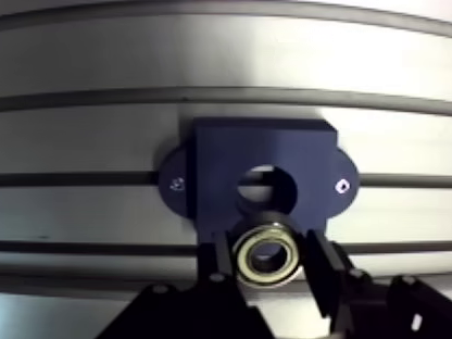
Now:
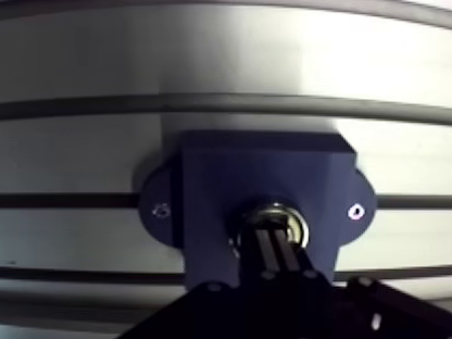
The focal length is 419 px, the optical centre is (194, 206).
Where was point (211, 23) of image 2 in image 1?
[219, 29]
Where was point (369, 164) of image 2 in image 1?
[352, 146]
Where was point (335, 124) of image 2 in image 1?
[322, 112]
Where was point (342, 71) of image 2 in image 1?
[327, 67]
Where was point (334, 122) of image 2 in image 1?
[321, 110]
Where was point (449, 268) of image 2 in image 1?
[433, 245]
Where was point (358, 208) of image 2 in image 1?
[344, 183]
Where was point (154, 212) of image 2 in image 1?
[172, 187]
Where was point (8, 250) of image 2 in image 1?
[40, 225]
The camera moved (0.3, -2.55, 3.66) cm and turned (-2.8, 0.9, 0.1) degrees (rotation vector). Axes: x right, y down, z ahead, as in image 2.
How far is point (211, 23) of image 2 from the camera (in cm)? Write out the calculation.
Match in image 1: (219, 29)
Lens distortion: too large to triangulate
Estimated depth ≈ 16.5 cm
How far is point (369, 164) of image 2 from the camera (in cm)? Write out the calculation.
Match in image 1: (352, 146)
Lens distortion: too large to triangulate
Estimated depth ≈ 19.6 cm
